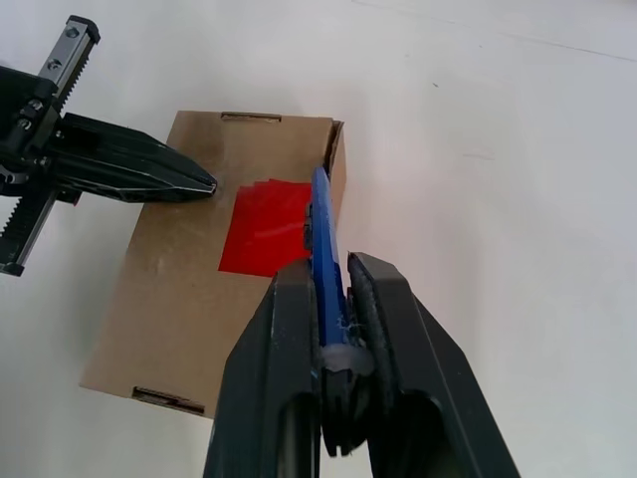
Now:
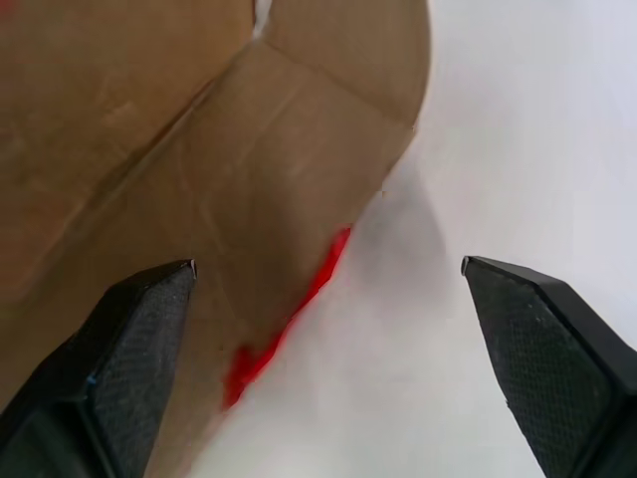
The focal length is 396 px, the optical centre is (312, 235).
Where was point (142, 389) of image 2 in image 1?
on the gripper
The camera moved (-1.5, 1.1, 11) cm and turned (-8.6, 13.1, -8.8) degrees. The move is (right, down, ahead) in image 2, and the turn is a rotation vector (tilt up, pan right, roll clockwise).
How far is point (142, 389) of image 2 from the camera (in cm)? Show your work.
Match in image 1: it moves with the camera, so can't triangulate
Depth by eye ≈ 6.9 cm
